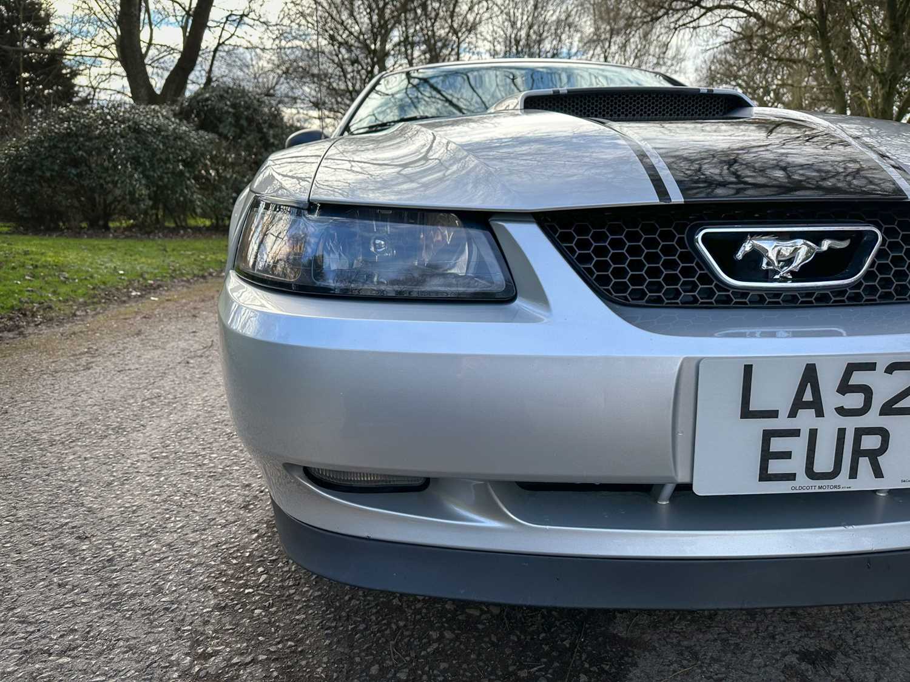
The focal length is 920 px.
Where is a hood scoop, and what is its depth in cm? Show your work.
Pixel: (636, 103)
Edge pixels: (500, 103), (754, 105)
Apparent size = sqrt((754 - 500)**2 + (105 - 103)**2) = 254 px
True size ~ 61.6 cm
Depth = focal length * true size / apparent size = 920 * 61.6 / 254 = 223.1 cm
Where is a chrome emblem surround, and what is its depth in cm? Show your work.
Pixel: (786, 254)
Edge pixels: (702, 256), (877, 250)
Apparent size = sqrt((877 - 702)**2 + (256 - 250)**2) = 175 px
True size ~ 27.5 cm
Depth = focal length * true size / apparent size = 920 * 27.5 / 175 = 144.6 cm
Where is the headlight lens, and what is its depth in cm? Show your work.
Pixel: (371, 253)
Edge pixels: (240, 242), (505, 267)
Apparent size = sqrt((505 - 240)**2 + (267 - 242)**2) = 266 px
True size ~ 43.4 cm
Depth = focal length * true size / apparent size = 920 * 43.4 / 266 = 150.1 cm
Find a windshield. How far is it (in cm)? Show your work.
Pixel: (481, 89)
Edge pixels: (358, 108), (670, 81)
Apparent size = sqrt((670 - 358)**2 + (108 - 81)**2) = 313 px
True size ~ 97.6 cm
Depth = focal length * true size / apparent size = 920 * 97.6 / 313 = 286.9 cm
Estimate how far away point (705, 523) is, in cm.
138.1
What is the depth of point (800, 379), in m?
1.332
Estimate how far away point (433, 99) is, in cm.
277.7
